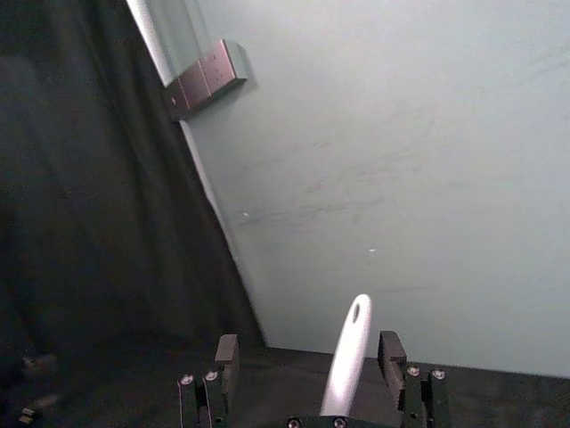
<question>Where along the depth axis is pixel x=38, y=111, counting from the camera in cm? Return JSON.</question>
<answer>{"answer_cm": 78.4}</answer>
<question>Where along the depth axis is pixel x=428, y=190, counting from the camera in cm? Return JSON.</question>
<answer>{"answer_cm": 62.5}</answer>
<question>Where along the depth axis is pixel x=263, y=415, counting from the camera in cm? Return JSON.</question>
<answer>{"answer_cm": 39.3}</answer>
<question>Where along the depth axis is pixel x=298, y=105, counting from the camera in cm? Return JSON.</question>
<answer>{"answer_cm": 72.8}</answer>
